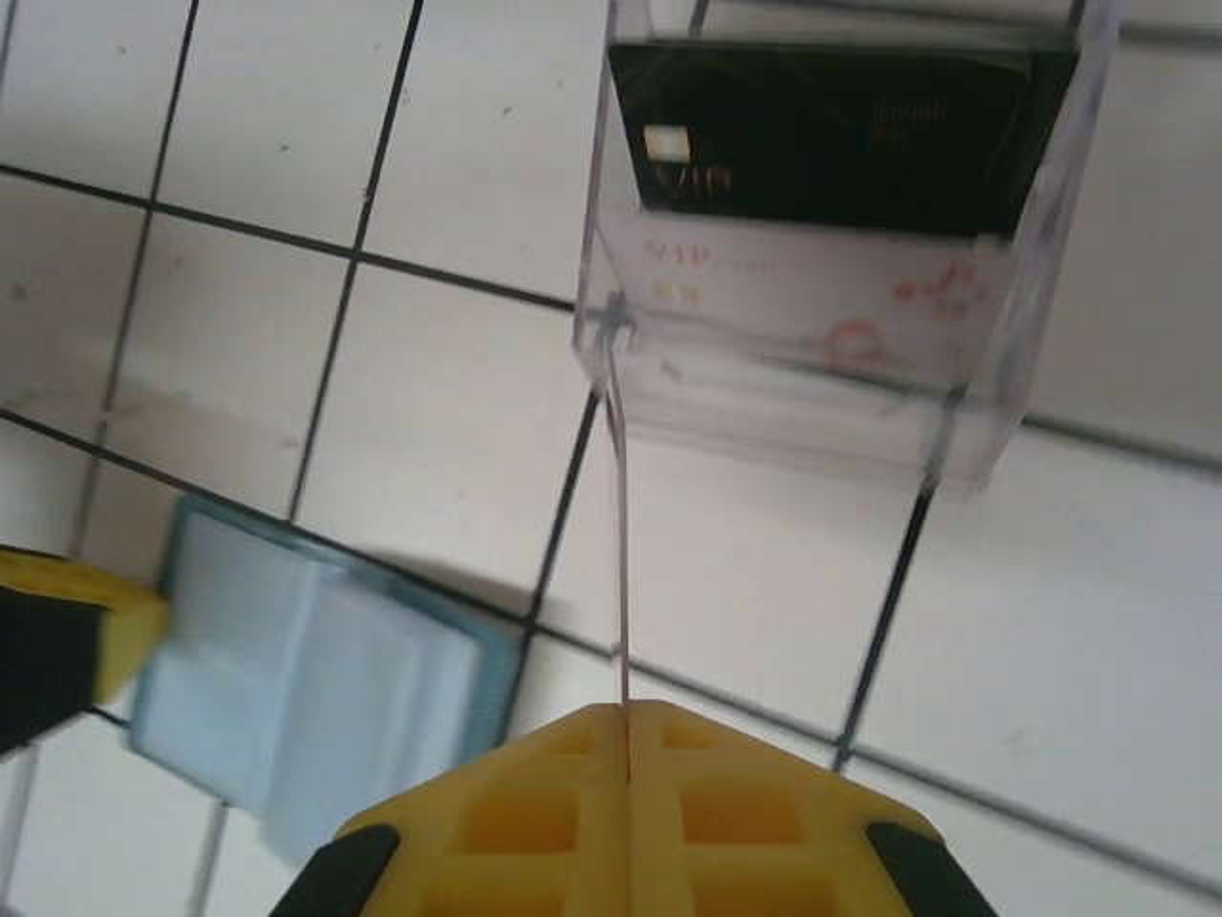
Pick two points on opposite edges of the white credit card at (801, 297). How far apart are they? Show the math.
Physical span ≈ 9.0 cm
Opposite edges: (622, 282), (998, 314)
Span in the image = √((998 - 622)² + (314 - 282)²) = 377 px
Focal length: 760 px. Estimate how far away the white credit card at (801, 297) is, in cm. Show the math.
Distance = focal length · physical span / span in the image = 760 · 9.0 / 377 = 18.1 cm
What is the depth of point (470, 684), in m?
0.236
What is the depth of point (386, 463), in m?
0.258
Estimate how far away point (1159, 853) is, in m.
0.186
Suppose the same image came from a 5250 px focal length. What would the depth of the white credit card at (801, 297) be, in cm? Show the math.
Distance = focal length · physical span / span in the image = 5250 · 9.0 / 377 = 125.3 cm
